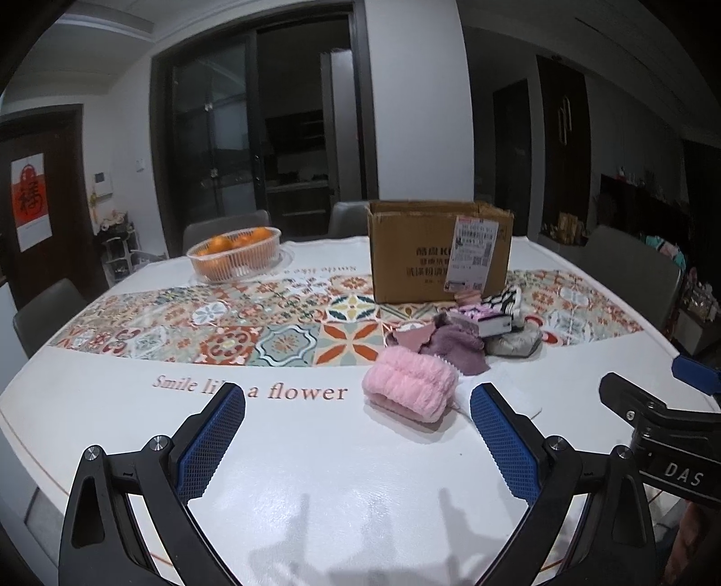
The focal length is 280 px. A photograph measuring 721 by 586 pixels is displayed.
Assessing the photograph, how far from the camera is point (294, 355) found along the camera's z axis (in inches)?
14.00

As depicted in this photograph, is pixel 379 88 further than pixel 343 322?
Yes

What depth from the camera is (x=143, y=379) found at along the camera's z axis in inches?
12.07

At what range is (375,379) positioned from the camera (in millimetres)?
250

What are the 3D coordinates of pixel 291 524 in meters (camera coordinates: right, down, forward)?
(-0.051, 0.170, 0.163)

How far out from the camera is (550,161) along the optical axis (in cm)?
191.5

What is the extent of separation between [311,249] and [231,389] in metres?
0.711

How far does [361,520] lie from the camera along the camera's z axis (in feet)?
0.544

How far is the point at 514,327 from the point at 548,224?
2653 mm

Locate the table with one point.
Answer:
(113,433)

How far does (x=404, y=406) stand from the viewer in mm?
230

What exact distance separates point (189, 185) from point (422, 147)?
5.298 ft

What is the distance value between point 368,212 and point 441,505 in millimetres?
385

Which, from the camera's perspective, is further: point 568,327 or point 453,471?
point 568,327

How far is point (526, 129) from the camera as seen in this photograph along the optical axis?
7.043 feet

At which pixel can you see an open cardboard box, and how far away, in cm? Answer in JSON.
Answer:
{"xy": [440, 253], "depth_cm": 40.9}

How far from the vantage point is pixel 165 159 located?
1443 mm

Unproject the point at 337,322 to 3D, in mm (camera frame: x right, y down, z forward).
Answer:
(-31, 24, 422)

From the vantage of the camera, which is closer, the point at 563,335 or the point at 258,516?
the point at 258,516
